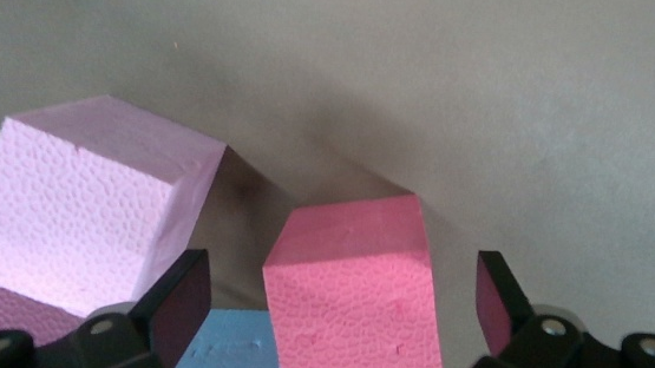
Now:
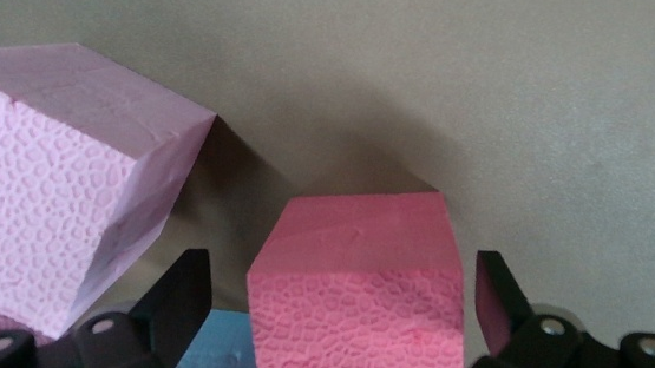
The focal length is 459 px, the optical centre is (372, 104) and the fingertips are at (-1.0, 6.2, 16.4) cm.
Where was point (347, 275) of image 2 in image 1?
[340, 262]
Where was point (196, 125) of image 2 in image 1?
[211, 154]
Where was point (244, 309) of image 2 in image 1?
[262, 304]
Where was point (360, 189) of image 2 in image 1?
[350, 197]
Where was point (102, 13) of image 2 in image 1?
[127, 69]
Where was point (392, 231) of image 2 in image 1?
[375, 227]
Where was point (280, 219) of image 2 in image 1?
[286, 225]
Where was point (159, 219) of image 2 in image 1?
[186, 234]
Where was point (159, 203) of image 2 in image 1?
[186, 220]
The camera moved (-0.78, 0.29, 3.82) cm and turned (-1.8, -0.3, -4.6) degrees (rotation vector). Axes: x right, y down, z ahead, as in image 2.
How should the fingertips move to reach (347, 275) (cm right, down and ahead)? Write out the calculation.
Same point in image 1: (340, 262)
Lens distortion: small
With the camera's turn undone = (340, 262) rotated by (1.8, 0.3, 4.6) degrees = (331, 243)
Shift in y = 243 - 275 = -32 px
Pixels from centre = 243 - 104 = 139 px
Depth = (focal length × move down - pixels from centre × move ahead) / shift = (459 × 0.29 - 139 × 3.82) / (-32) = (133.11 - 530.98) / (-32) = -397.87 / (-32) = 12.4 cm
Right of the camera = (x - centre x) × depth / focal length = (347 - 372) × 12.4 / 459 = -0.7 cm
Down from the camera = (y - centre y) × depth / focal length = (275 - 104) × 12.4 / 459 = 4.6 cm
Offset = (right, down, depth) - fingertips = (-0.7, 4.6, 12.4) - (-1.0, 6.2, 16.4) = (0.3, -1.6, -4.0) cm
Would the fingertips close on that exact spot? no
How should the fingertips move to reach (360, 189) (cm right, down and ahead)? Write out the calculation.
Same point in image 1: (350, 197)
Lens distortion: small
With the camera's turn undone = (350, 197) rotated by (1.8, 0.3, 4.6) degrees = (346, 180)
Shift in x = 346 - 360 = -14 px
Pixels from centre = 346 - 372 = -26 px
Depth = (focal length × move right - pixels from centre × move ahead) / shift = (459 × (-0.78) - (-26) × 3.82) / (-14) = (-358.02 - (-99.32)) / (-14) = -258.7 / (-14) = 18.5 cm
Right of the camera = (x - centre x) × depth / focal length = (360 - 372) × 18.5 / 459 = -0.5 cm
Down from the camera = (y - centre y) × depth / focal length = (189 - 104) × 18.5 / 459 = 3.4 cm
Offset = (right, down, depth) - fingertips = (-0.5, 3.4, 18.5) - (-1.0, 6.2, 16.4) = (0.5, -2.8, 2.1) cm
Would the fingertips close on that exact spot? no
